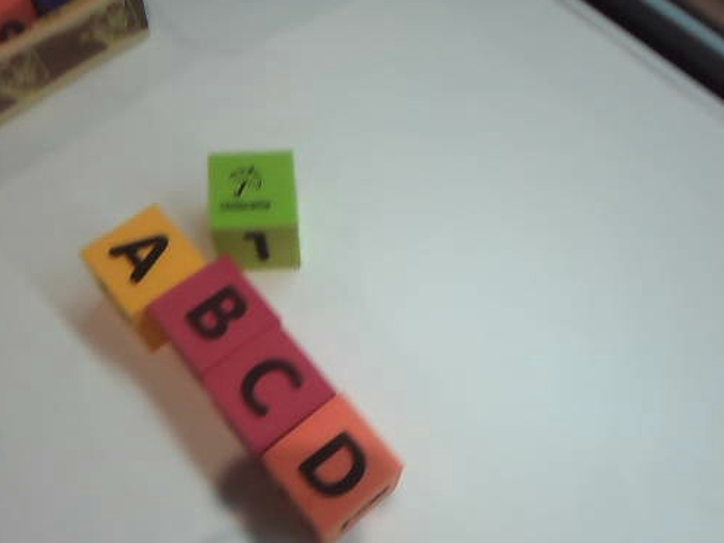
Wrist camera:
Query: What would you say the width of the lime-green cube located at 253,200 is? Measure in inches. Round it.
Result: approximately 2 inches
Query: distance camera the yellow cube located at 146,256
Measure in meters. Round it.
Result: approximately 0.37 meters
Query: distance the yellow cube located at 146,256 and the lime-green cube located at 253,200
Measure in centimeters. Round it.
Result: approximately 7 centimeters
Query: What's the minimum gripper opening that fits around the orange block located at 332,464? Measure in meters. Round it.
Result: approximately 0.05 meters
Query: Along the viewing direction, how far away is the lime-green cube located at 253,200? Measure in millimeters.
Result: approximately 385 millimeters
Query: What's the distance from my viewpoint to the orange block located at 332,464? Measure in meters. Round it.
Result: approximately 0.33 meters
